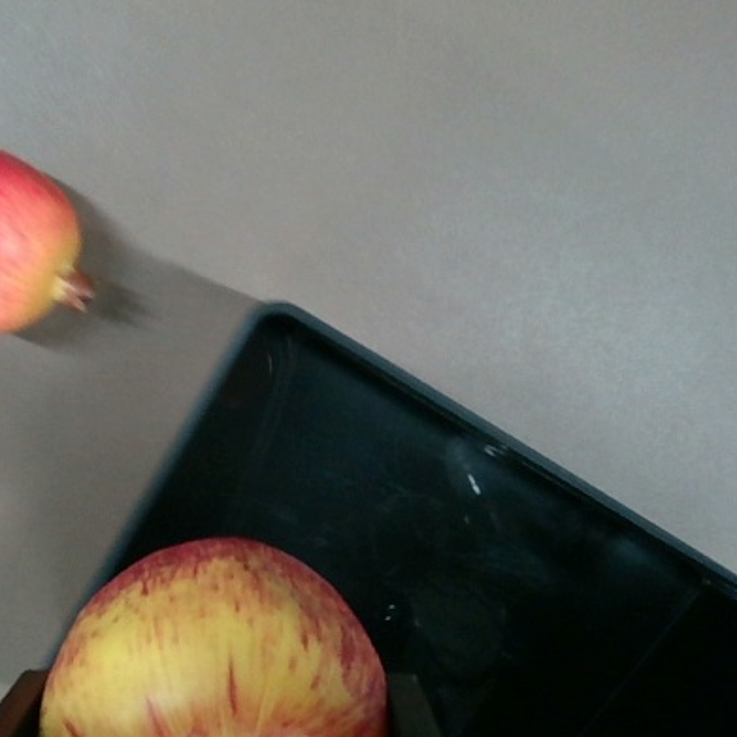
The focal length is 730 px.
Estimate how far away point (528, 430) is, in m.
0.379
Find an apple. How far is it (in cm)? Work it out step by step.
Pixel: (213, 705)
Edges: (42, 716), (385, 716)
Size in the image = 385 − 42 = 343 px
True size ≈ 6.3 cm
Distance from the camera = focal length × true size / size in the image = 730 × 6.3 / 343 = 13.4 cm
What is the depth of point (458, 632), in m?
0.411
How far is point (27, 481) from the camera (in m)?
0.377
